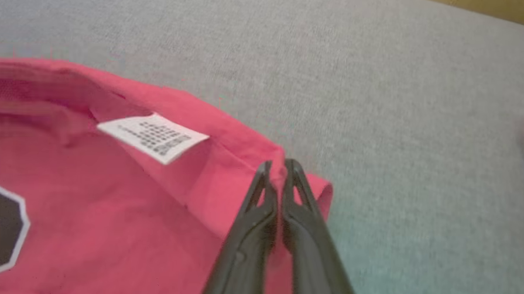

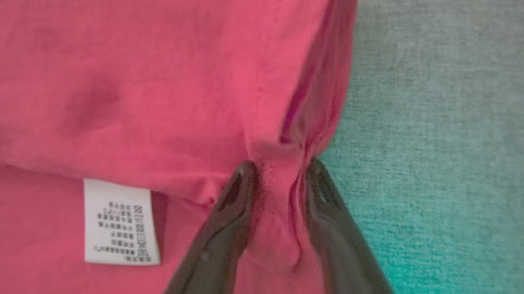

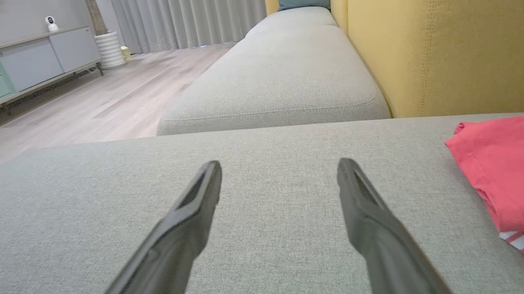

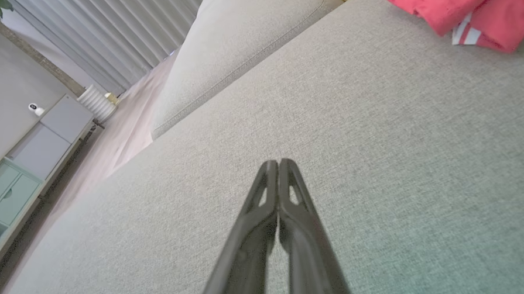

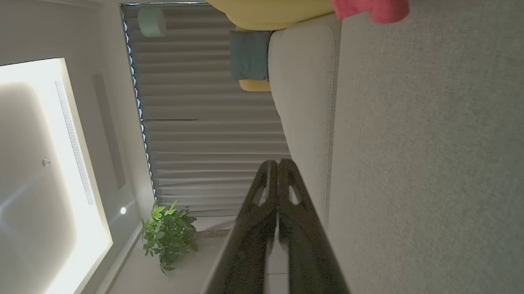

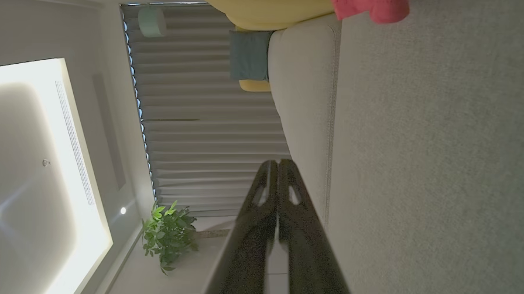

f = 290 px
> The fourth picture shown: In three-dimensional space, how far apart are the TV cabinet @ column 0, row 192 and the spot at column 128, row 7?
2.458m
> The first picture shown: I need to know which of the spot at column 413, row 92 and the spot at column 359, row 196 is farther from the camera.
the spot at column 413, row 92
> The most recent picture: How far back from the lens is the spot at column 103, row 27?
3.441m
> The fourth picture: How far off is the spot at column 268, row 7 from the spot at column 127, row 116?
2.537m
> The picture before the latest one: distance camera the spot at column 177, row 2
3.399m
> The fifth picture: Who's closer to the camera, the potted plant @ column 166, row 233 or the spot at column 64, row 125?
the spot at column 64, row 125
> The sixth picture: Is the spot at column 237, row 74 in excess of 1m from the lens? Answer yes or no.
yes
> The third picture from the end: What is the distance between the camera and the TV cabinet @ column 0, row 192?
2.038m
